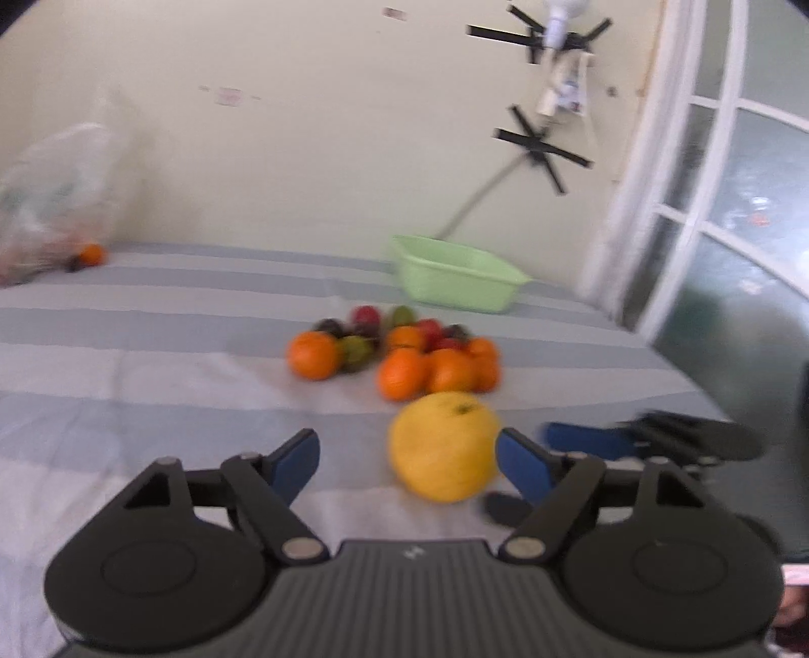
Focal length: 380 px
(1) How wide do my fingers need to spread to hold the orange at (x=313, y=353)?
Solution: For the orange at (x=313, y=353), the width is 1.5in.
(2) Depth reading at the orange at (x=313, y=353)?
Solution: The orange at (x=313, y=353) appears at a camera distance of 10.1in.
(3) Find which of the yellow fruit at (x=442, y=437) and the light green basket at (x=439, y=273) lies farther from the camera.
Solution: Comparing the yellow fruit at (x=442, y=437) with the light green basket at (x=439, y=273), the object at greater depth is the light green basket.
